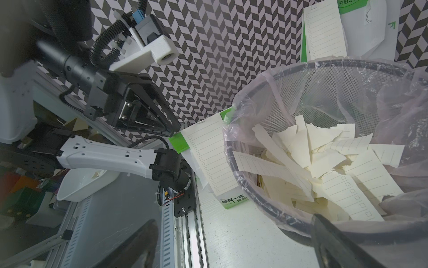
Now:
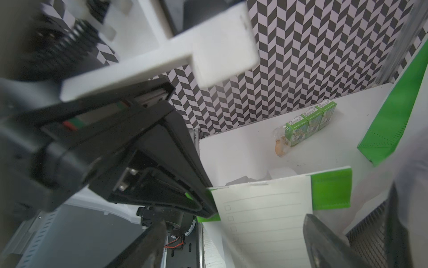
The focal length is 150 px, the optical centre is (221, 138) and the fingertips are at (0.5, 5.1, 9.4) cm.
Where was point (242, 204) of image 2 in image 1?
[196, 134]
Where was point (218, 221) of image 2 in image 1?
[188, 148]
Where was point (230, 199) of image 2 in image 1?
[190, 133]
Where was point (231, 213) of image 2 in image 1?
[192, 140]
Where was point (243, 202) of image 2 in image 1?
[196, 133]
